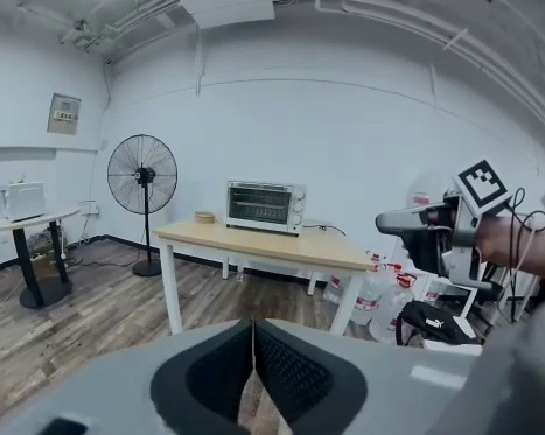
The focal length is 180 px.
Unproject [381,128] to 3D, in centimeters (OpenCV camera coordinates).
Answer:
(108.4, -89.1, 156.2)

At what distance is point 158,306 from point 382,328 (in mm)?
1780

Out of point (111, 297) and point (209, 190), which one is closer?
point (111, 297)

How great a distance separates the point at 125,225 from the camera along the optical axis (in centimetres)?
207.7

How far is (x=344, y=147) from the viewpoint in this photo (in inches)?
64.21

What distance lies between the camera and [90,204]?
190.4cm

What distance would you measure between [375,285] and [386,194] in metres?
0.907

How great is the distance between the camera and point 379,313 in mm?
1158

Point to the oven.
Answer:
[265, 207]

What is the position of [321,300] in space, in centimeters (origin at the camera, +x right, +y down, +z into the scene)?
(49.2, 79.8, 159.0)

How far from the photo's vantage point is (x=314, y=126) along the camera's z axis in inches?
64.68

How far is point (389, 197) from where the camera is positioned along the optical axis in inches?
64.22

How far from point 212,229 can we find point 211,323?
771mm

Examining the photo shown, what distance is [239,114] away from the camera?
1.709 meters

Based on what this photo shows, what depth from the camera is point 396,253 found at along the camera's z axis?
5.462 feet

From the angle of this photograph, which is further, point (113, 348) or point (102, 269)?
point (102, 269)

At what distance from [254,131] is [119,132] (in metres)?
2.039
